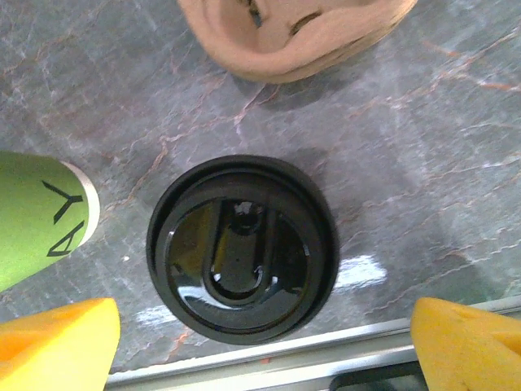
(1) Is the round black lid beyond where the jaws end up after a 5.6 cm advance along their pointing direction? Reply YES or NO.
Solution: NO
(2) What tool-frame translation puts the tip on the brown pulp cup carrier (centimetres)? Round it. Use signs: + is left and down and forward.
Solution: 0, -7, 12
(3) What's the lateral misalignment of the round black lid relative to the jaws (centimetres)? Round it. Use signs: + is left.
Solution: 1
